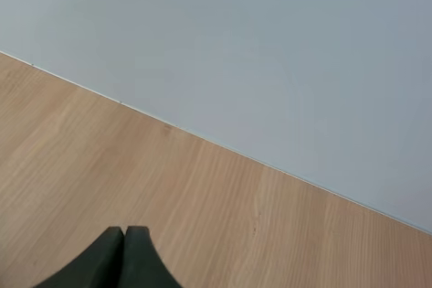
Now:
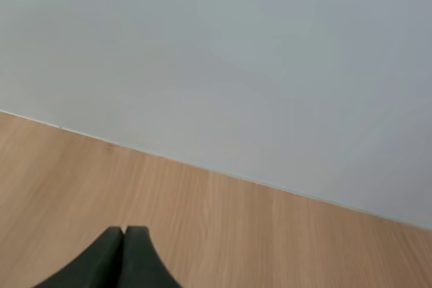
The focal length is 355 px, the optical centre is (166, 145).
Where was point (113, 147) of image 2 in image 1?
[171, 129]
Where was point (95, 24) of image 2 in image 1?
[169, 7]
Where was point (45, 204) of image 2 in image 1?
[101, 180]
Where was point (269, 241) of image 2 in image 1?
[317, 248]
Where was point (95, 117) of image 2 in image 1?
[156, 98]
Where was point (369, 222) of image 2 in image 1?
[429, 244]
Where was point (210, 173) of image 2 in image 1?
[265, 168]
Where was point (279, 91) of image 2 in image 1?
[354, 98]
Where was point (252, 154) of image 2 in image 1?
[313, 156]
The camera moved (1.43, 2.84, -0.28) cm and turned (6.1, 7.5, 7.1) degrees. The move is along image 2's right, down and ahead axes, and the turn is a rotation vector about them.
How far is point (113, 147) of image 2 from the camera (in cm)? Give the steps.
Match in image 1: (171, 129)
Lens distortion: small
With the camera's turn undone = (171, 129) rotated by (-6.1, -7.5, -7.1) degrees = (125, 169)
Shift in y = 169 - 147 = 22 px
Pixels from centre = 169 - 145 = 24 px
Depth = (focal length × move down - pixels from centre × move ahead) / shift = (355 × 2.84 - 24 × (-0.28)) / 22 = (1008.2 - (-6.72)) / 22 = 1014.92 / 22 = 46.1 cm
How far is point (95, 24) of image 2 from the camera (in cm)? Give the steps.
Match in image 1: (169, 7)
Lens distortion: small
With the camera's turn undone = (169, 7) rotated by (-6.1, -7.5, -7.1) degrees = (109, 51)
Shift in y = 51 - 24 = 27 px
Pixels from centre = 51 - 145 = -94 px
Depth = (focal length × move down - pixels from centre × move ahead) / shift = (355 × 2.84 - (-94) × (-0.28)) / 27 = (1008.2 - 26.32) / 27 = 981.88 / 27 = 36.4 cm
